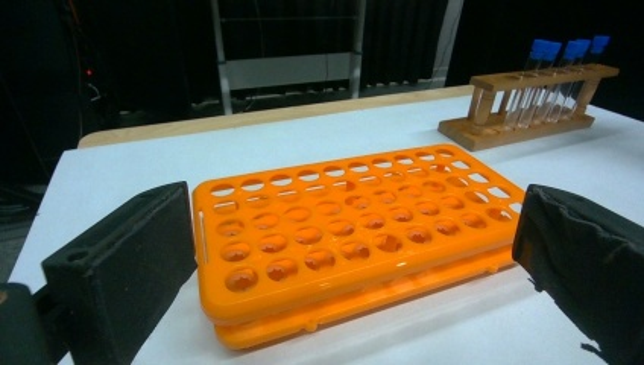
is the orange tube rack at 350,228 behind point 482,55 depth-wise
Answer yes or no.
No

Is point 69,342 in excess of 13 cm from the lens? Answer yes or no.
No

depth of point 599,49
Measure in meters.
0.433 m or so.

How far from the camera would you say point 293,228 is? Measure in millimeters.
About 216 mm from the camera.

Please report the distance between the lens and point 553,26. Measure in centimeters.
The camera is 109.4 cm from point 553,26.

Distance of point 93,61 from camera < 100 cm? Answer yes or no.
No

